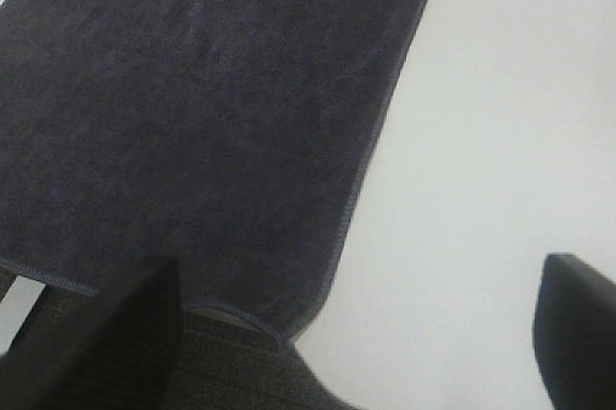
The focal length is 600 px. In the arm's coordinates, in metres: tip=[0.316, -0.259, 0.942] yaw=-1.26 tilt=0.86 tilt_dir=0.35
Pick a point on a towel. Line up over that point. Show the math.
Towel: pixel (200, 77)
Spot straight below the gripper: (365, 401)
Offset right in the image ≈ -0.111 m
Offset up in the image ≈ 0.207 m
Image right, in the arm's axes = (cos(yaw), sin(yaw)) = (cos(-1.26), sin(-1.26)) = (0.306, -0.952)
Image up, in the arm's axes = (-sin(yaw), cos(yaw)) = (0.952, 0.306)
Move = offset right * image right + offset up * image up = -0.111 * (0.306, -0.952) + 0.207 * (0.952, 0.306) = (0.163, 0.169) m
New position = tip + move = (0.316, -0.259) + (0.163, 0.169) = (0.479, -0.090) m
Distance to move = sqrt(0.163^2 + 0.169^2) = 0.235 m
Already lined up (within 0.02 m)? 0.235 >= 0.02, so no
